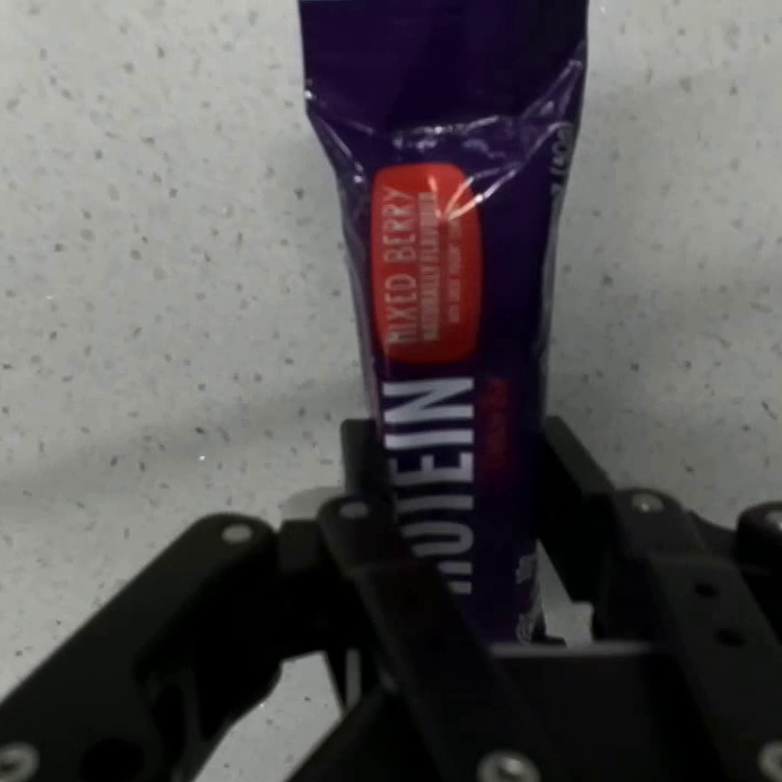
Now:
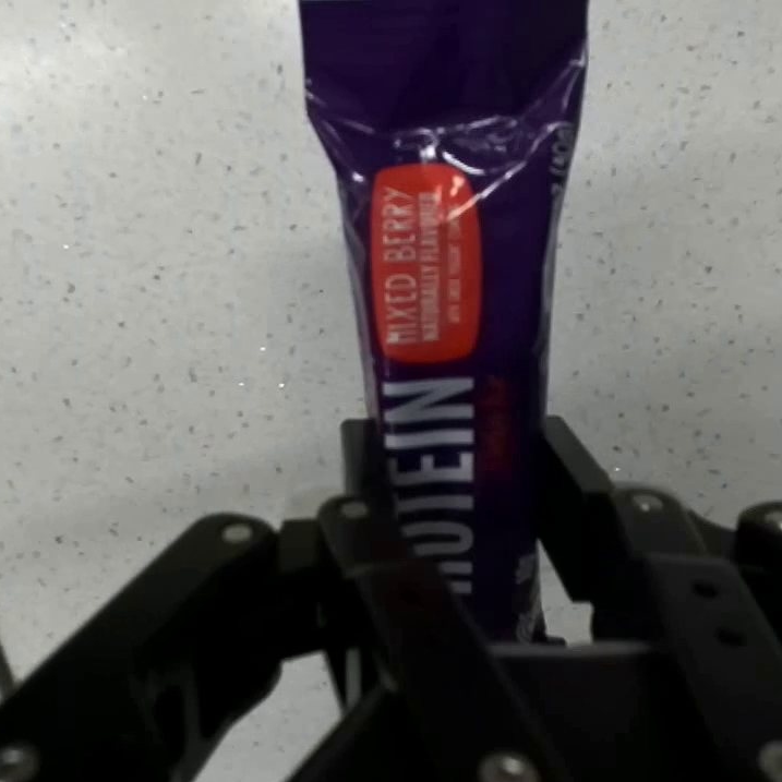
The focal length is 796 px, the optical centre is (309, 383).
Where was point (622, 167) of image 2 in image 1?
[172, 48]
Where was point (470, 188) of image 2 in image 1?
moved
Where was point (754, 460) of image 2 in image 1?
hidden
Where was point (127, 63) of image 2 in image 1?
out of view
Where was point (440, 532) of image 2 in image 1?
moved
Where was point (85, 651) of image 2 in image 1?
on the gripper
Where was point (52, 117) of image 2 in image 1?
out of view
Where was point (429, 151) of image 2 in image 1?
moved
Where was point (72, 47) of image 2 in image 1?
out of view
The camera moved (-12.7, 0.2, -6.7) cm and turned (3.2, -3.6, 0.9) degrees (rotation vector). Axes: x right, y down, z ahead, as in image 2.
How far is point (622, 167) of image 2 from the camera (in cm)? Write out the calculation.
Match in image 1: (172, 48)
Lens distortion: small
Without the rotation = (172, 48) rotated by (-3.2, 3.6, -0.9) degrees = (221, 104)
Disparity in x = 221 - 622 = -401 px
Pixels from centre = 221 - 309 = -88 px
Depth = (focal length · move right - pixels from centre · move ahead) / disparity = (796 · (-12.7) - (-88) · (-6.7)) / (-401) = (-10109.2 - 589.6) / (-401) = -10698.8 / (-401) = 26.7 cm
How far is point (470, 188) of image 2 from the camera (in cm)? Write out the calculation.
Match in image 1: it moved, so can't triangulate
Depth ≈ 12.8 cm
